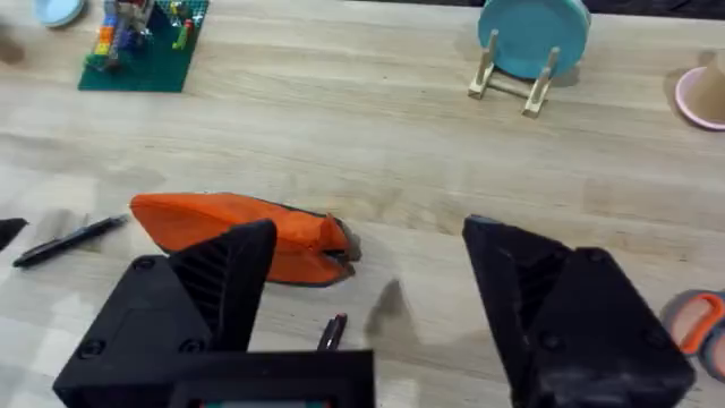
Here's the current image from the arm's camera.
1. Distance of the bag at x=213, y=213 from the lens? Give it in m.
0.401
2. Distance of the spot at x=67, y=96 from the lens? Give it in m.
0.590
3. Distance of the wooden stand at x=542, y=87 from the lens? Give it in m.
0.469
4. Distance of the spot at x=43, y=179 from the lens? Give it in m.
0.546
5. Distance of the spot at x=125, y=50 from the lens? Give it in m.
0.592
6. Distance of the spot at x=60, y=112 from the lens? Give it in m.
0.582
